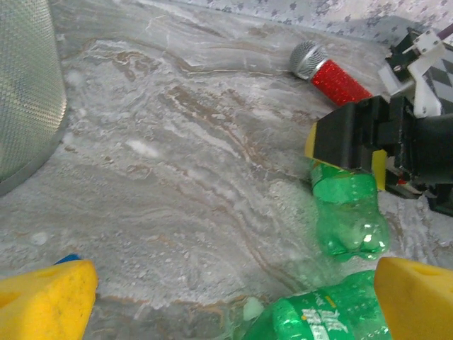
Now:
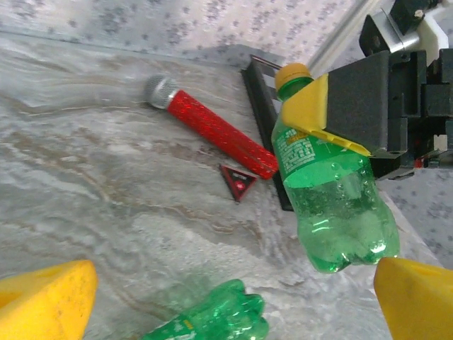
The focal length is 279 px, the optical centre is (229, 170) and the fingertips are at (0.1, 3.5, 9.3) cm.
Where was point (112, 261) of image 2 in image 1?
[249, 220]
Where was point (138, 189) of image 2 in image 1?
[276, 155]
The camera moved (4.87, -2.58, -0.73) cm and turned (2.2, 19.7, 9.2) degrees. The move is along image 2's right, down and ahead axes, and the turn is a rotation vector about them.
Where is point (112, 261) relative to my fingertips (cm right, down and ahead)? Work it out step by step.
In image 1: (249, 220)
Lens distortion: small
Without the rotation = (249, 220) rotated by (-2.2, -19.7, -9.2) degrees = (160, 237)
Parallax in x = 160 − 112 = 48 px
Pixels from centre = 160 − 229 = -69 px
Depth = (focal length × move right − pixels from centre × move ahead) / parallax = (279 × 4.87 − (-69) × (-0.73)) / 48 = (1358.73 − 50.37) / 48 = 1308.36 / 48 = 27.3 cm
Right of the camera ≈ -11.6 cm
Down from the camera ≈ 9.0 cm
Offset = (right, down, depth) − fingertips = (-11.6, 9.0, 27.3) − (0.1, 3.5, 9.3) = (-11.7, 5.5, 18.0) cm
Is that point where the fingertips would close? no
